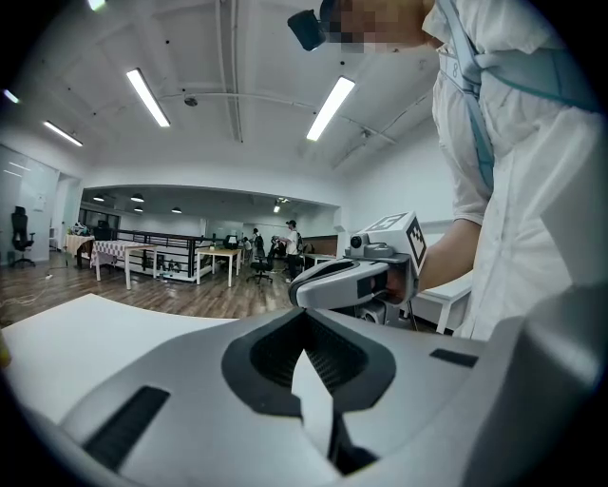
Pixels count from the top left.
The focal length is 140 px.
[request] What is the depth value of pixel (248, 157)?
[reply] 9.2 ft
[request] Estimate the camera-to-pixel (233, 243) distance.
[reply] 11.1 ft
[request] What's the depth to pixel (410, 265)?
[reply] 0.5 ft
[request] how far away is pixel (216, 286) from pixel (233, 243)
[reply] 4.0 ft
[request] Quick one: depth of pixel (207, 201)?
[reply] 15.1 ft
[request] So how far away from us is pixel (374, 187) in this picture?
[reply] 8.3 ft
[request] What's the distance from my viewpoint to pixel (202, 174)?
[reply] 8.3 ft
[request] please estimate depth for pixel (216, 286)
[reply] 8.3 ft
